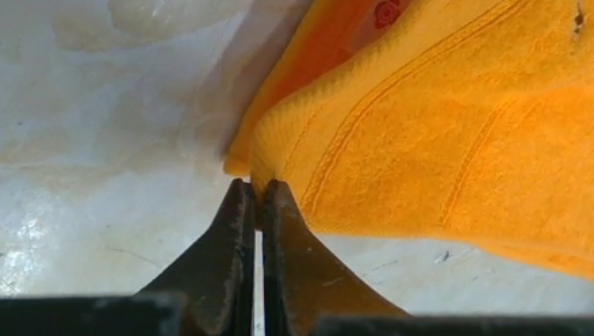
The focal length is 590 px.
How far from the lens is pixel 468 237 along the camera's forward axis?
255 mm

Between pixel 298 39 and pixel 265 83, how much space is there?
1.5 centimetres

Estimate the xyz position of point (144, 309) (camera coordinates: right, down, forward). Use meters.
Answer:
(-0.009, 0.008, 0.034)

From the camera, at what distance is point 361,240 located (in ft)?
0.761

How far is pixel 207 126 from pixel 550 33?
0.110 meters

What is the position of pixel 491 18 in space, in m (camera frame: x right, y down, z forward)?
(0.056, -0.043, 0.168)

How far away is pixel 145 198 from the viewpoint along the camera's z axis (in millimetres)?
160

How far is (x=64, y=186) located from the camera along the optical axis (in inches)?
5.64

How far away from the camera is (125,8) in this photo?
122mm

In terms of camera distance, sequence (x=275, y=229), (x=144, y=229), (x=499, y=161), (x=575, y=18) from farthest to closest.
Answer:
(x=499, y=161) > (x=575, y=18) > (x=144, y=229) > (x=275, y=229)

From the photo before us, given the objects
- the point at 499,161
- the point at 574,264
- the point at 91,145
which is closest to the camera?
the point at 91,145

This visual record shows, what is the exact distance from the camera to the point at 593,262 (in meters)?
0.336

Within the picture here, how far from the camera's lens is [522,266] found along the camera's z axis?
1.119 ft

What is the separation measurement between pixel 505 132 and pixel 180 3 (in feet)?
0.480

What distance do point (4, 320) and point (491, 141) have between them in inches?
8.45

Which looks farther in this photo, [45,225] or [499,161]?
[499,161]

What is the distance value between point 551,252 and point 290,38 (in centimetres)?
21.8

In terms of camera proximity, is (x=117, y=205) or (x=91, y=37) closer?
(x=91, y=37)

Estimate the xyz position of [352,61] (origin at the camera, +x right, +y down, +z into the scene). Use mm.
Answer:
(14, -27, 147)

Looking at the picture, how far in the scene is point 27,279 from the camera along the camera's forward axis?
156mm

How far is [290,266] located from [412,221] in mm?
138

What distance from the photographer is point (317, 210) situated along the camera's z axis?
189 millimetres

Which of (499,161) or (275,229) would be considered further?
(499,161)
